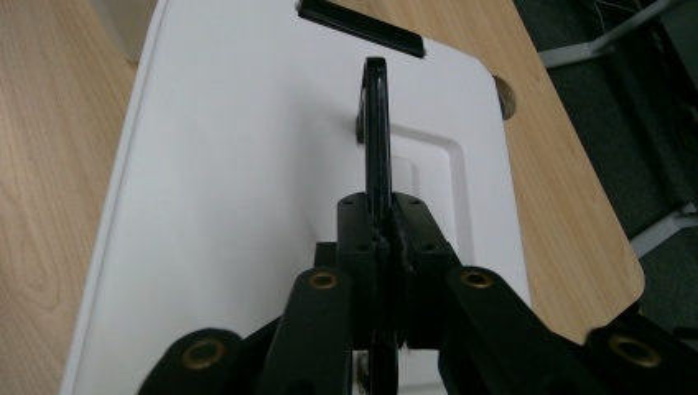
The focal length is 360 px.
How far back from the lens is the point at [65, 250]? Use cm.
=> Approximately 21.8cm.
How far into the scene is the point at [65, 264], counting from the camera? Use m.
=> The depth is 0.217m.
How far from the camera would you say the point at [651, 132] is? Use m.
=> It's about 1.444m away.
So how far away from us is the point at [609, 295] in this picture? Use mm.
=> Roughly 362mm.
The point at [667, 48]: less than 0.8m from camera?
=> no
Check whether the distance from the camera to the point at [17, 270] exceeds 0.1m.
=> yes
